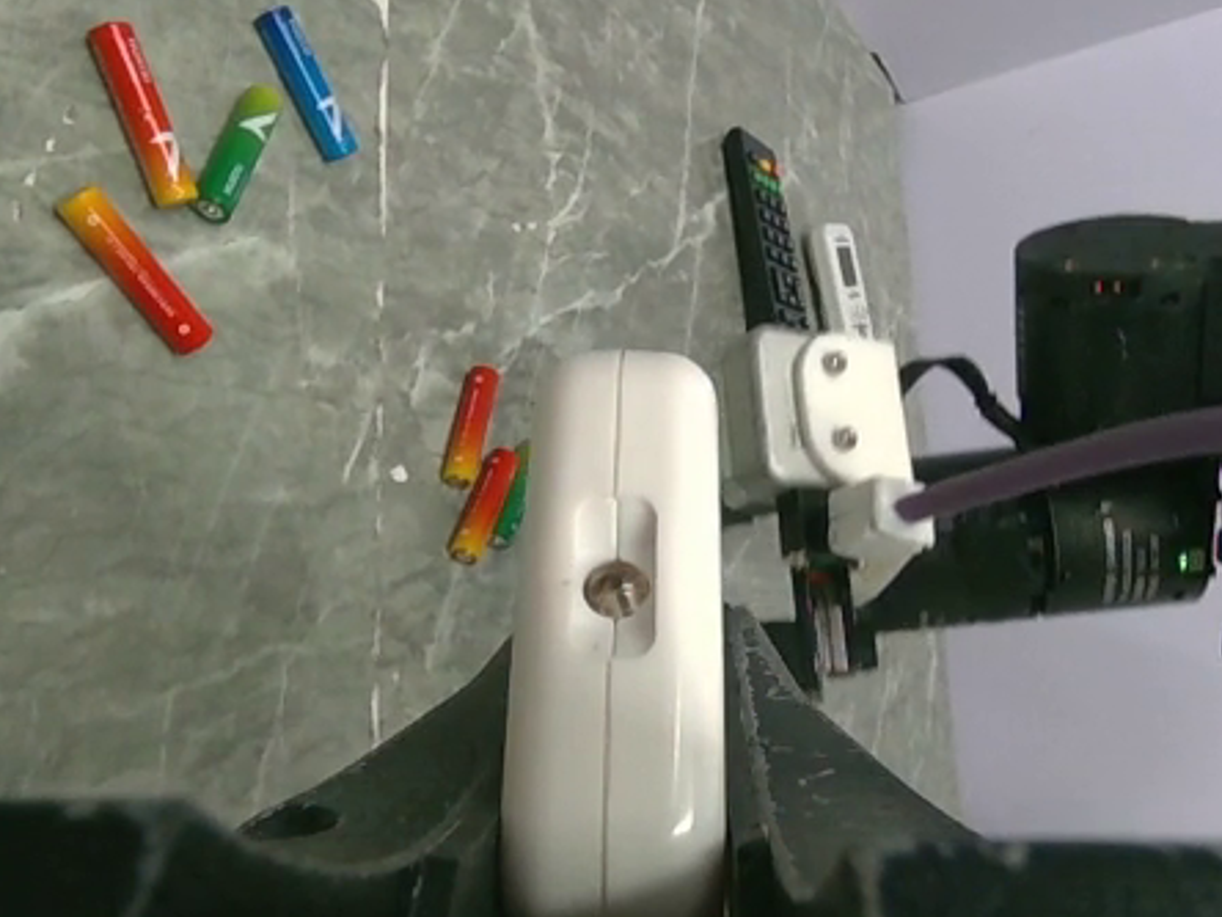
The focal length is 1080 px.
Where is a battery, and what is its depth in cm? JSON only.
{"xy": [111, 42], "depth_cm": 25.5}
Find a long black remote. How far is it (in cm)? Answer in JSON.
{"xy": [772, 282], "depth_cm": 57.6}
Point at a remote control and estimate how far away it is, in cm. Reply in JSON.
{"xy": [840, 285], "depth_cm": 66.7}
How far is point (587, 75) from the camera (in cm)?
46.8
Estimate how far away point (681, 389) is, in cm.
9.6
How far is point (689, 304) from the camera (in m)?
0.525
